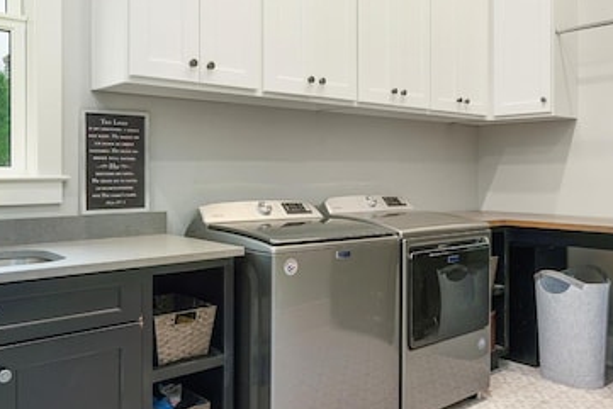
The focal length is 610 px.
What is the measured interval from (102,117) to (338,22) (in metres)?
1.15

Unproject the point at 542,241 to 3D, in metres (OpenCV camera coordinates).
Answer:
(1.30, 0.21, 3.29)

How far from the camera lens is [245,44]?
100 inches

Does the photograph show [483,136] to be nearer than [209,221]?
No

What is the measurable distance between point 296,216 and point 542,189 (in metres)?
1.85

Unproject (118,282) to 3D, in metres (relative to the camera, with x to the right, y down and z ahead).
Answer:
(-0.59, 0.24, 2.00)

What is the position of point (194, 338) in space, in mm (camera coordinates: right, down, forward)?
(-400, 482, 2288)

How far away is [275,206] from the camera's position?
115 inches

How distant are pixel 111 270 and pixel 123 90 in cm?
86

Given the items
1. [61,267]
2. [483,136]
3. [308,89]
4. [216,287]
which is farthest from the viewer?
[483,136]

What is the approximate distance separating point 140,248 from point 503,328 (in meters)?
2.24

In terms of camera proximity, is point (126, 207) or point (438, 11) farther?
point (438, 11)

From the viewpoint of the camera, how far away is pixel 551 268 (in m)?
3.66

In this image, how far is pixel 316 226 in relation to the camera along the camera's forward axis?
2602mm

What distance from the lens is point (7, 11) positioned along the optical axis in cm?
241

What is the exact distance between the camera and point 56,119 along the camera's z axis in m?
2.44

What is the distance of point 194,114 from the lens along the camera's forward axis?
9.19 feet

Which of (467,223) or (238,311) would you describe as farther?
(467,223)

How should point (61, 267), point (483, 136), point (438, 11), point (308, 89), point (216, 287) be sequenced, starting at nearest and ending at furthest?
1. point (61, 267)
2. point (216, 287)
3. point (308, 89)
4. point (438, 11)
5. point (483, 136)

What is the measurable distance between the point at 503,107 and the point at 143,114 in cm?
216

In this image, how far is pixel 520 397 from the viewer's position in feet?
10.1

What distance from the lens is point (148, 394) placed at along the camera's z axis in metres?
2.10

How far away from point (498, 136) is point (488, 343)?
63.4 inches
